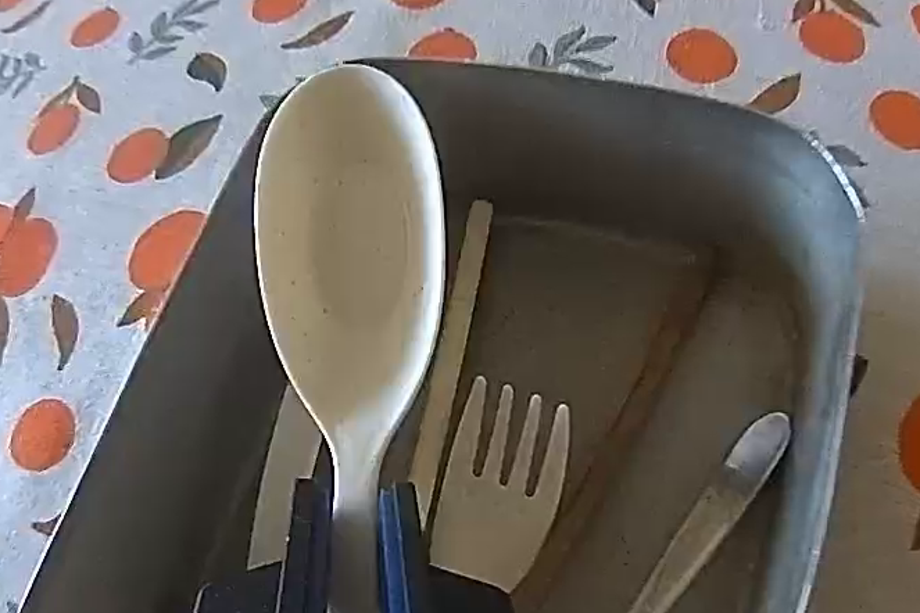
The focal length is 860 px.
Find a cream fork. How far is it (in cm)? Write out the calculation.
Position in the image: (496, 530)
Edge pixels: (444, 467), (558, 504)
Size in the image = √((558 − 444)² + (504 − 467)²) = 120 px
Physical size ≈ 2.4 cm
Depth = focal length × physical size / size in the image = 860 × 2.4 / 120 = 17.2 cm
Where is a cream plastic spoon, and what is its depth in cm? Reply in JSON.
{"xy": [350, 250], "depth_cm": 14.7}
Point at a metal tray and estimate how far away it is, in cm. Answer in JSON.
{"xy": [827, 250], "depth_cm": 14.5}
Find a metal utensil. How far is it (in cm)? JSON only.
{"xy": [702, 545], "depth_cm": 16.0}
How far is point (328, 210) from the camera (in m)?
0.15
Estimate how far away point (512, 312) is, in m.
0.20
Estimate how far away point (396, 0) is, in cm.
26.6
